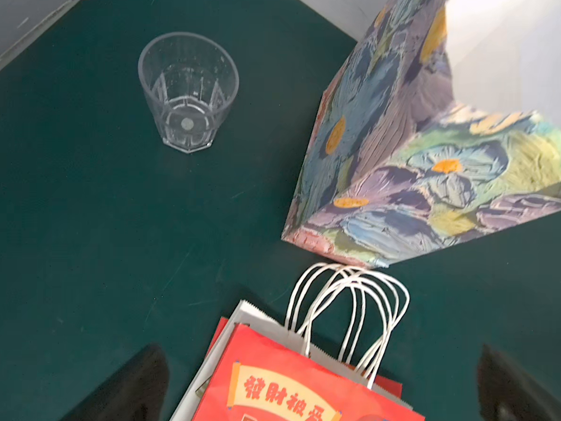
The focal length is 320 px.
Query: Is the floral bag at pixel [401, 165] leftward or rightward of the gripper?
Result: Looks like right.
Query: I want to know how far the floral bag at pixel [401, 165] is from the camera.
Result: 0.184 metres or so.
